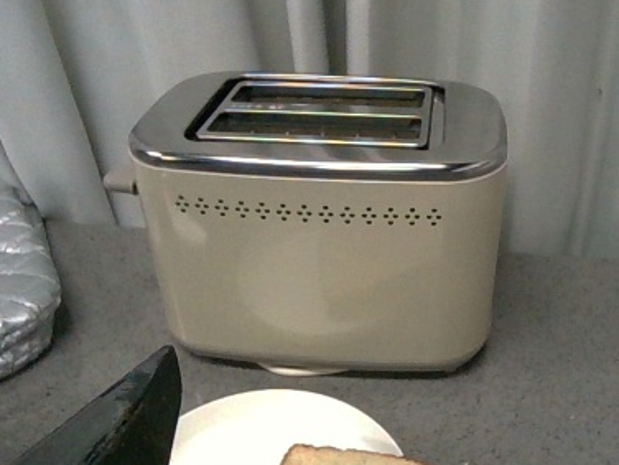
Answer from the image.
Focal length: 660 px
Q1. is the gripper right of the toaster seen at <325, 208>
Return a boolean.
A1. True

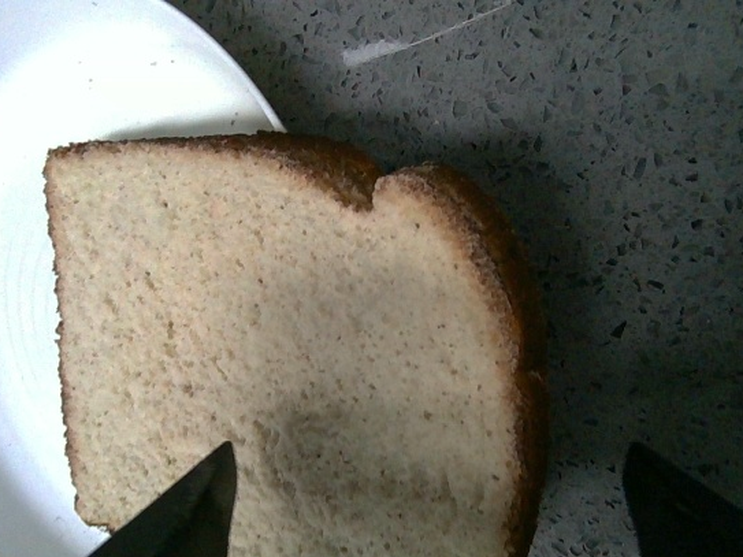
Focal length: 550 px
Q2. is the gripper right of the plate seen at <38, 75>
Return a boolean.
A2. True

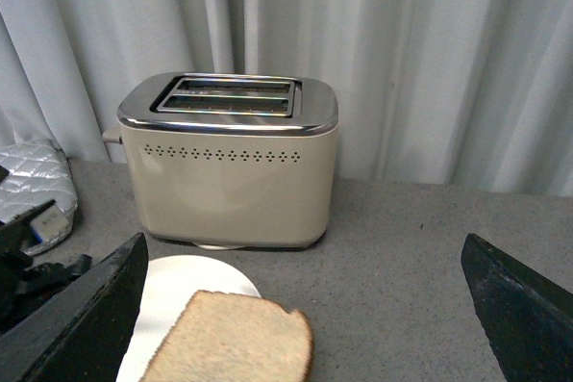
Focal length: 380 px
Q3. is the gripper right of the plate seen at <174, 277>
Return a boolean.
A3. True

